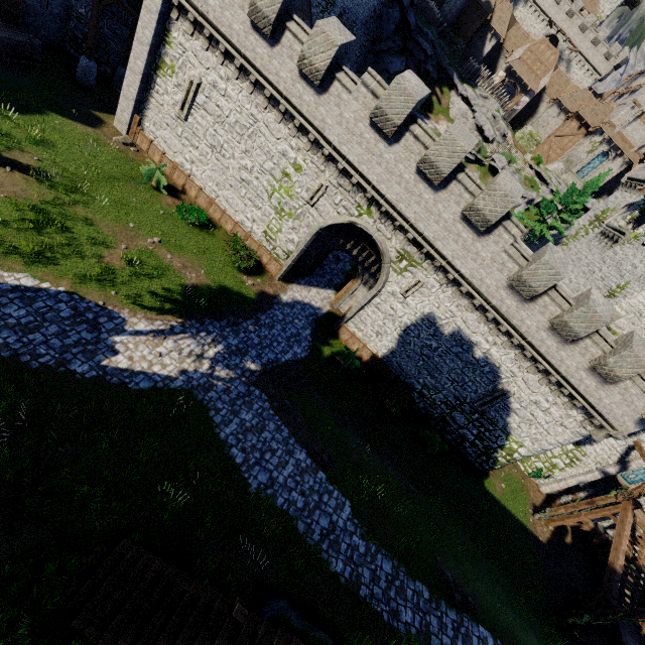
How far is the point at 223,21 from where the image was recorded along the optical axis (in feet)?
49.4

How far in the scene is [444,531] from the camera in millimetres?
16234

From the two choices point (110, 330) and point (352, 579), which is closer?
point (352, 579)

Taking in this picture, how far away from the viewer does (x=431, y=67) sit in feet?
131

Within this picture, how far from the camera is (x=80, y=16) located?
65.4 ft

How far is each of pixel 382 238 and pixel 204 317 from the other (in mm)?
10133

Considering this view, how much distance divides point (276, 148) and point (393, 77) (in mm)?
32513

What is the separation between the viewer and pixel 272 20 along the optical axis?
549 inches

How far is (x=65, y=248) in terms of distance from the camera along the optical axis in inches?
512

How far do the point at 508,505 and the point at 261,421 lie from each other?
19316mm

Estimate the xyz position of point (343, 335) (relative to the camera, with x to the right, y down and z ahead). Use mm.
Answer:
(1354, 826, 21141)

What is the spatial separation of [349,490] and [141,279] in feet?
42.7

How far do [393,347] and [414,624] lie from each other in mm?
12934

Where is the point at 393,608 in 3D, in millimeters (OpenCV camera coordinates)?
(2408, 9683, 10930)

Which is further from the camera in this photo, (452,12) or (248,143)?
(452,12)

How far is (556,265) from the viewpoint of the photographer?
14.5 metres

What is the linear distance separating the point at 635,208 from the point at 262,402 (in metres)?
36.3

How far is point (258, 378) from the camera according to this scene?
50.6 feet

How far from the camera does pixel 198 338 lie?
1470cm

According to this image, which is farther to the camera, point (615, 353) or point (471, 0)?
point (471, 0)

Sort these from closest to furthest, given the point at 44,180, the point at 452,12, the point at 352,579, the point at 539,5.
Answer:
the point at 352,579
the point at 44,180
the point at 452,12
the point at 539,5

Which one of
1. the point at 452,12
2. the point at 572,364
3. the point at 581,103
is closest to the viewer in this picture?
the point at 572,364

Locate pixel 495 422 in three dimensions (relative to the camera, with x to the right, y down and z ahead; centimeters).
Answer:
(1089, 632, 2033)
